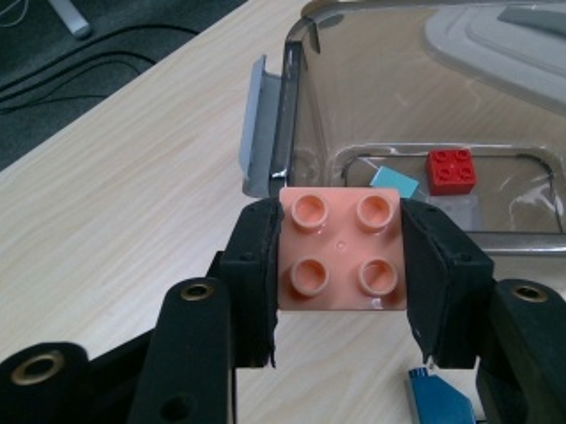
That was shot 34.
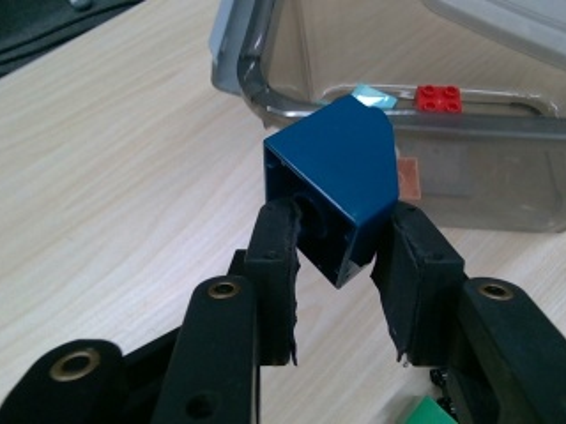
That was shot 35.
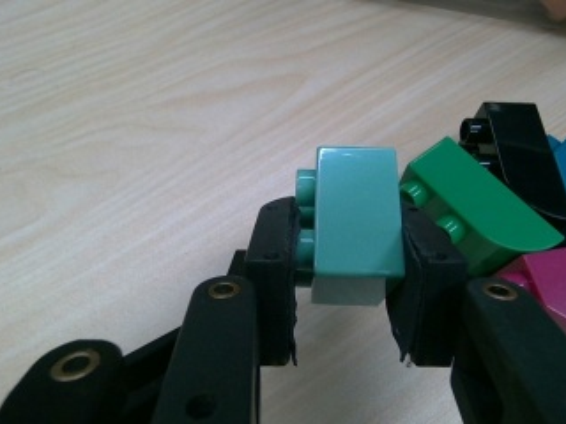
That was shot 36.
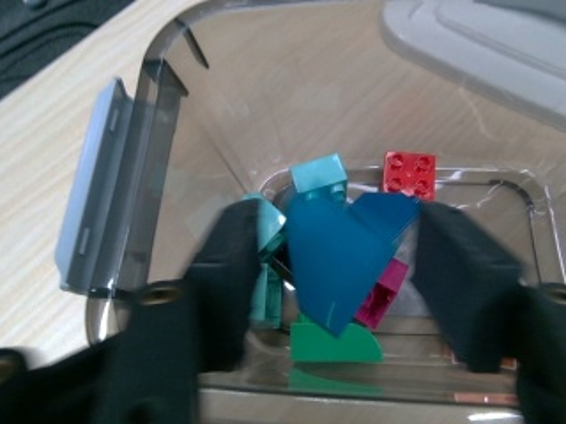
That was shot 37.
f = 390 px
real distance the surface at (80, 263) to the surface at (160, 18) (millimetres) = 292
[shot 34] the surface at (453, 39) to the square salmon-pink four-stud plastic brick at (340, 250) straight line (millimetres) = 211
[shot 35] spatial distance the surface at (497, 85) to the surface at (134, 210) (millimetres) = 312
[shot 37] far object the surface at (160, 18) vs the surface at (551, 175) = surface at (160, 18)
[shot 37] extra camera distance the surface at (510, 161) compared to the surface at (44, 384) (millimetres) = 192
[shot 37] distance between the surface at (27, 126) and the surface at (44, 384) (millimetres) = 335
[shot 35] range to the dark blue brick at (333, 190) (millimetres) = 92
